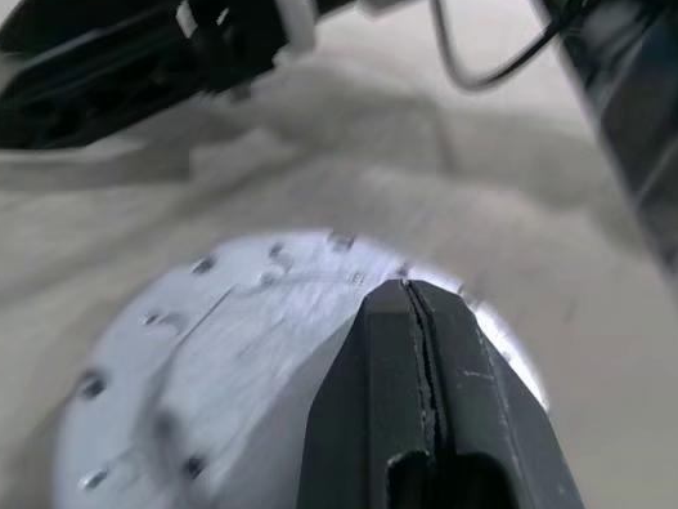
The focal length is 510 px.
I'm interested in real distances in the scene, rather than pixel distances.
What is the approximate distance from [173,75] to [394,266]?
0.086 meters

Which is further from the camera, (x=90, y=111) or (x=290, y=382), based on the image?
(x=90, y=111)

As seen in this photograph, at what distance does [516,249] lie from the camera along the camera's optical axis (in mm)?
187

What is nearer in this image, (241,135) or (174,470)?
(174,470)

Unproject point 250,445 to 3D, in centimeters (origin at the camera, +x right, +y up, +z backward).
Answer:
(-1.5, -3.2, -8.5)

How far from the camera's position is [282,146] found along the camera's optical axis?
0.647ft

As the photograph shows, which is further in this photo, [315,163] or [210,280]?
[315,163]

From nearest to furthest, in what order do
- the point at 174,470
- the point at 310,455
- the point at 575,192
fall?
the point at 310,455 < the point at 174,470 < the point at 575,192

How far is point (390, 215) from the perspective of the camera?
185 millimetres

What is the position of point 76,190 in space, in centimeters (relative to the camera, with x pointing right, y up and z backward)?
(-8.3, 2.0, -16.0)

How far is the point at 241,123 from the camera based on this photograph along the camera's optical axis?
0.200 meters

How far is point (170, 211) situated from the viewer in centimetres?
16.3

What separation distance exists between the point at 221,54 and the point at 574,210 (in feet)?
0.503

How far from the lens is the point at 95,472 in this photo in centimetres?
8.5

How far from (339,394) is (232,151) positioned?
0.140 metres

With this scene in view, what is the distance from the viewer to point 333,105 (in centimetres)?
22.2

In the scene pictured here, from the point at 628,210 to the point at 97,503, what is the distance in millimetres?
225

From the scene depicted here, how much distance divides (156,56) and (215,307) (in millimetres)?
78

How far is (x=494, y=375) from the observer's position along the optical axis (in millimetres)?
65

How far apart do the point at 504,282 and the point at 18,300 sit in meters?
0.148

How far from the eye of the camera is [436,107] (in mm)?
237

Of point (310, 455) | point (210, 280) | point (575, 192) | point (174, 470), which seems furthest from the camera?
point (575, 192)

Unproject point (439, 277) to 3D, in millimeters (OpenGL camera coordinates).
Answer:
(23, -5, -117)
